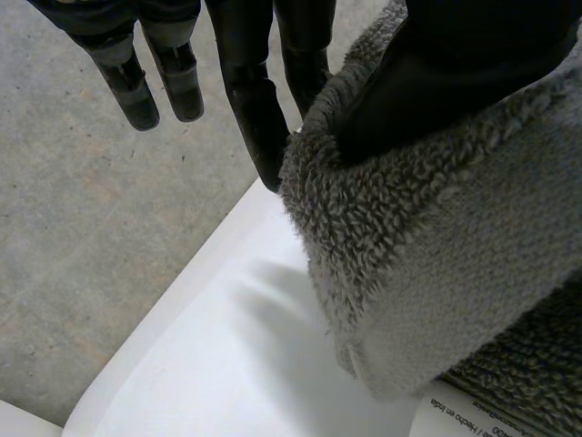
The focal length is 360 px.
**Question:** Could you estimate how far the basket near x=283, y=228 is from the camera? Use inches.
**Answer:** I can't tell, because I don't see any basket.

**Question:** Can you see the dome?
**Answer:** no

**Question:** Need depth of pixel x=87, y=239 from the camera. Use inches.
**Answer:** 17.8 inches

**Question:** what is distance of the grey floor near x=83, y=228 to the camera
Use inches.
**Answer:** 17.7 inches

